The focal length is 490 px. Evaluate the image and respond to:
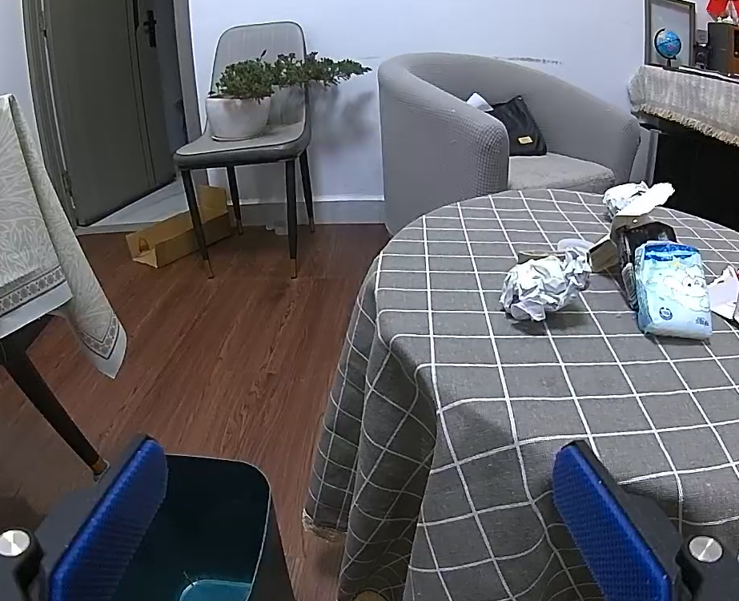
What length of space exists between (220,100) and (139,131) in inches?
55.31

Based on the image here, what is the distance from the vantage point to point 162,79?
2560 mm

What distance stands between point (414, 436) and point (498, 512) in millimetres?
121

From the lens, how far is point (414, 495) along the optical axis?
0.40 m

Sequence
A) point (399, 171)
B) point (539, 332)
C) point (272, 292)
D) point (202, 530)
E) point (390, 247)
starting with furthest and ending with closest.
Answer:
point (272, 292) → point (399, 171) → point (202, 530) → point (390, 247) → point (539, 332)

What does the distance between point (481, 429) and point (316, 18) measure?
177.1cm

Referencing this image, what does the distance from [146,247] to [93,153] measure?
889 mm

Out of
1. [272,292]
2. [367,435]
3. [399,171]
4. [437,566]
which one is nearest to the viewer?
[437,566]

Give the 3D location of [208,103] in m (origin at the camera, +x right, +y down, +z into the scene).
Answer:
(-0.522, -0.644, 1.456)

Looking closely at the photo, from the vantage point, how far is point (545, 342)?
315mm

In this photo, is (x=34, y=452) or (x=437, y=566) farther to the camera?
(x=34, y=452)

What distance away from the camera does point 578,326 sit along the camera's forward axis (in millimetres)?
330

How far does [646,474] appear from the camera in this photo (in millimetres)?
207

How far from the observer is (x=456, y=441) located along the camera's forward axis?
267mm

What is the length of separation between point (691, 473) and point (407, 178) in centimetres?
122.4

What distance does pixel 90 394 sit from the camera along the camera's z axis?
1076 mm

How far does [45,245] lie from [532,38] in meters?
1.72

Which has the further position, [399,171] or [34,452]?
[399,171]

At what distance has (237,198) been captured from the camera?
188.3 cm

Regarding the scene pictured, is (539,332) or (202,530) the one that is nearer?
(539,332)

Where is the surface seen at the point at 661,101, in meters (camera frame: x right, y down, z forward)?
(1.047, -0.709, 1.427)

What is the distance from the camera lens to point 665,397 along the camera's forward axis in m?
0.26

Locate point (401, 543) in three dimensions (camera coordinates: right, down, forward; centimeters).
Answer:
(3.3, 24.1, 44.6)
